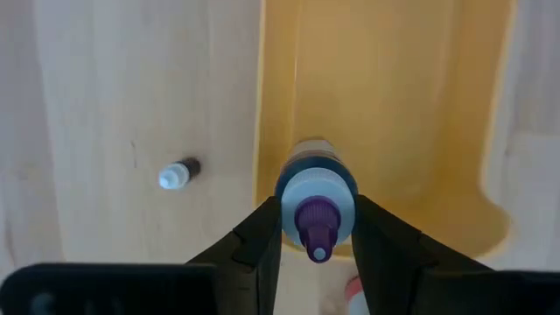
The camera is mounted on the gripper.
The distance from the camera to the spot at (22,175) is 9.6 inches.
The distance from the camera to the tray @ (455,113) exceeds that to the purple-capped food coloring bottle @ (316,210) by 4.4 inches.
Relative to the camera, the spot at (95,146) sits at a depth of 9.3 inches.
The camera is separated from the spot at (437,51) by 8.2 inches.
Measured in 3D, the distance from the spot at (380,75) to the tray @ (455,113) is 2.4 inches.
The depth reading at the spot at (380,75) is 8.6 inches.
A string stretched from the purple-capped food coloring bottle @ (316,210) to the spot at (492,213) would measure 5.2 inches.
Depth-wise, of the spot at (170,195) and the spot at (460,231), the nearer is the spot at (460,231).
